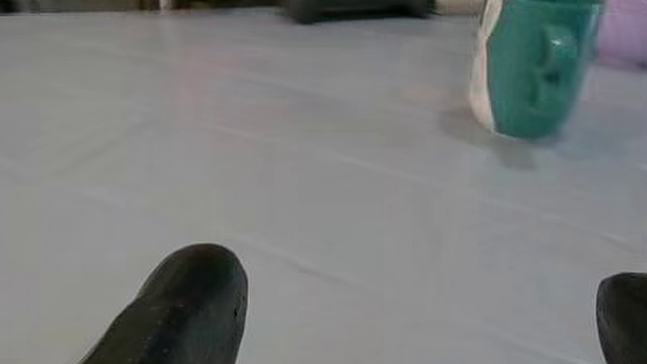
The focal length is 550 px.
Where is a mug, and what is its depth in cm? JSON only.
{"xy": [533, 59], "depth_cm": 34.4}
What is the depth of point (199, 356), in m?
0.075
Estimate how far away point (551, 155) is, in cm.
37.7
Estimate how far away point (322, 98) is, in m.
0.442
